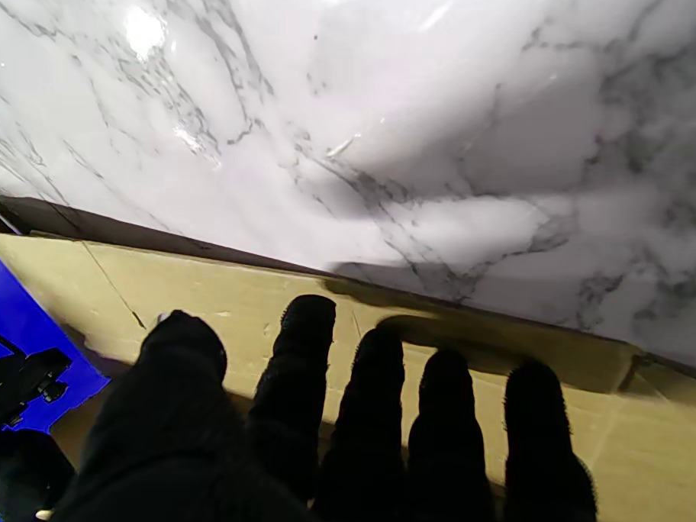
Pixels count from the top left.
The surface at (284, 247) and the surface at (673, 136) are 12.9 centimeters apart.
A string stretched from the surface at (27, 385) to the surface at (533, 276) would measure 34.1 centimeters.
The distance between the lens and the surface at (533, 276) is 11.8 centimeters.
